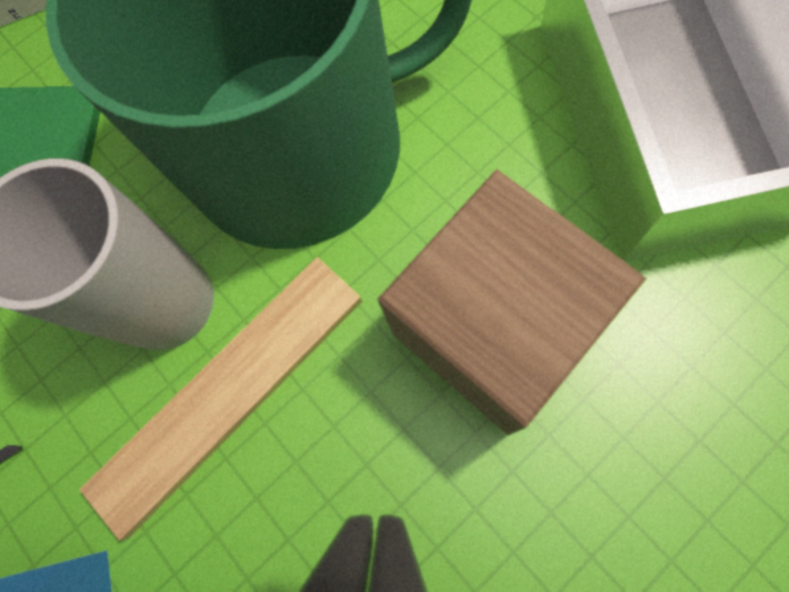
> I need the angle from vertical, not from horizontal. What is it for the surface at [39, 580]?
0 deg
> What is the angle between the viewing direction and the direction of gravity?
16 deg
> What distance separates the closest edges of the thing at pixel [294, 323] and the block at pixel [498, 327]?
2 centimetres
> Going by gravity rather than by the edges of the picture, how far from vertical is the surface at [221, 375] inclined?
90 deg
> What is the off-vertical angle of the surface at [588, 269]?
90 deg
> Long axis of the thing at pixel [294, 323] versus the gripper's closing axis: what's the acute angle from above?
46 deg
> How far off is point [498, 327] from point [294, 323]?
8 centimetres
